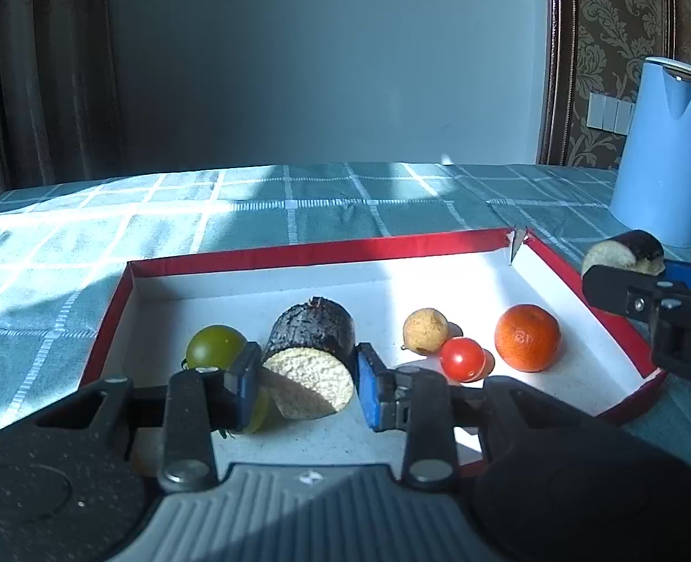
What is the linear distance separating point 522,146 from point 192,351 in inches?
42.01

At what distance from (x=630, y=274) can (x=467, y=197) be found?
0.37 m

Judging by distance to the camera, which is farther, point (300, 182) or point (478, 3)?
point (478, 3)

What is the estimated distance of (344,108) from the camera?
1028 millimetres

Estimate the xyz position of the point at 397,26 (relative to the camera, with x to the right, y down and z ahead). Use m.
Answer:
(0.144, -0.636, 0.906)

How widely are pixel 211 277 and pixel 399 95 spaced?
0.89m

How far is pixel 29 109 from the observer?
0.68 metres

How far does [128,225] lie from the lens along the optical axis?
39.4 cm

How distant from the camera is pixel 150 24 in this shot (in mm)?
925

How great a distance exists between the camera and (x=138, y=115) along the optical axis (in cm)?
106.7

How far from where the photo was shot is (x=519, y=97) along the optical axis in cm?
95.5

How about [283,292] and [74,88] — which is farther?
[74,88]

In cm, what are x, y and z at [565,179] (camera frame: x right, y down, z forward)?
(37.3, -16.2, 61.5)

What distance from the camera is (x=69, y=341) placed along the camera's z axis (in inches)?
9.31

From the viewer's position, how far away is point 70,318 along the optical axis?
0.843 ft

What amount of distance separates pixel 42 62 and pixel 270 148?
699 mm

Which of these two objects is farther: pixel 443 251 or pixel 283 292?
pixel 443 251
